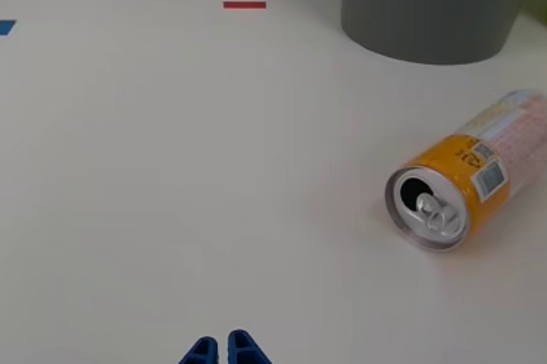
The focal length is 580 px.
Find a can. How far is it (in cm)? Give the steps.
Pixel: (444, 194)
Endpoints: (455, 134), (507, 203)
Apparent size = √((507 - 455)² + (203 - 134)²) = 86 px
Physical size ≈ 4.8 cm
Distance = focal length · physical size / apparent size = 580 · 4.8 / 86 = 32.4 cm
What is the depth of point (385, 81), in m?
0.48
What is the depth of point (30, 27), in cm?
56.7
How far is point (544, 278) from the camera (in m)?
0.31
